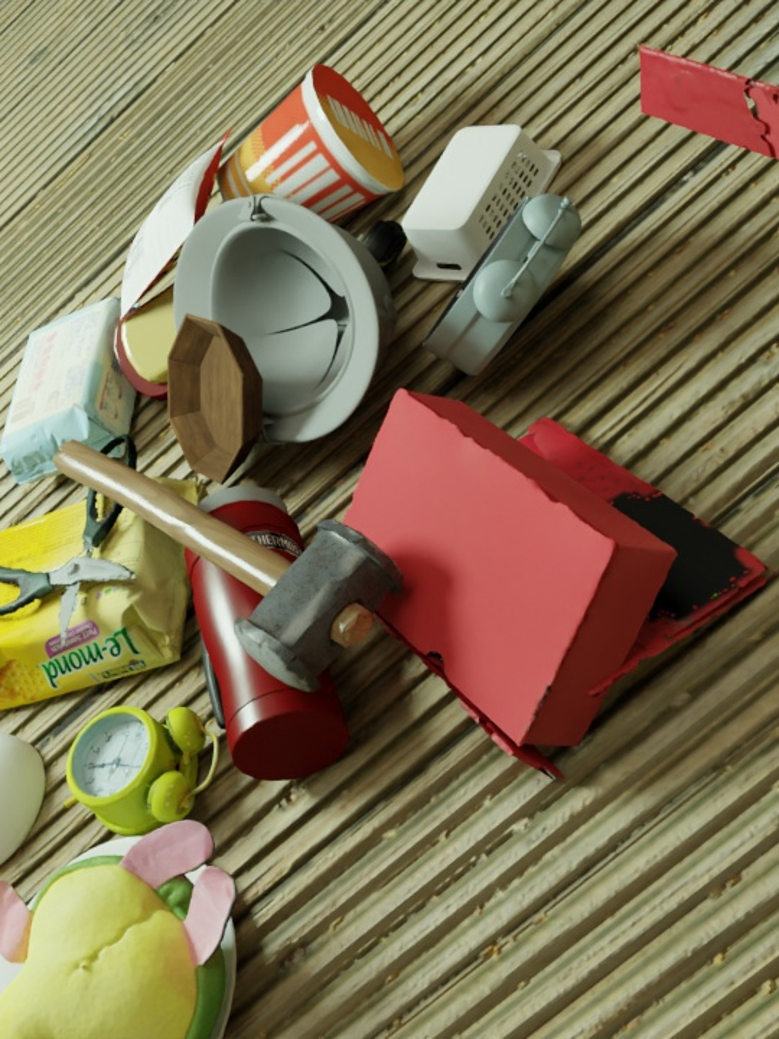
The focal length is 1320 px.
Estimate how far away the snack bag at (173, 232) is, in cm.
114.9
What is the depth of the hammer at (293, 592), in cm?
88.5
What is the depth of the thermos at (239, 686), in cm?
90.1
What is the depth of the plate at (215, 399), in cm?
102.3
